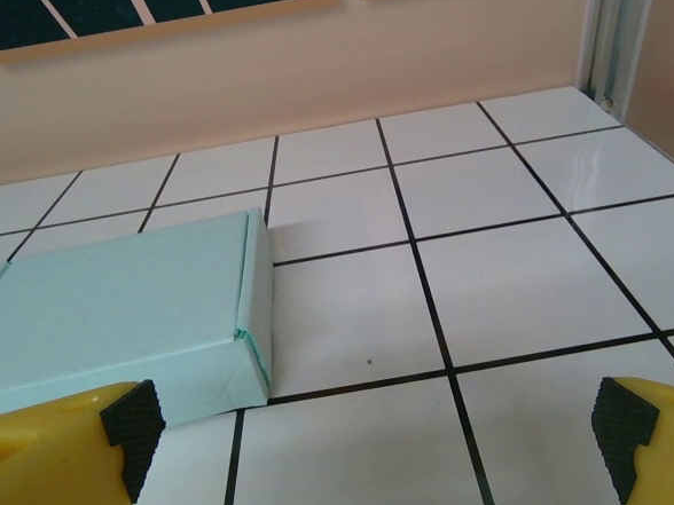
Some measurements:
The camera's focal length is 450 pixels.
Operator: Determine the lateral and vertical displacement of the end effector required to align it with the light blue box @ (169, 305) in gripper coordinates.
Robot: Left 95 mm, down 50 mm
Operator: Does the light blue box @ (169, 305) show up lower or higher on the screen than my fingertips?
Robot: Higher
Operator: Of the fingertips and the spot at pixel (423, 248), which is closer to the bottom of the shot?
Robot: The fingertips
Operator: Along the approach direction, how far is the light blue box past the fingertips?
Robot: Approximately 107 mm
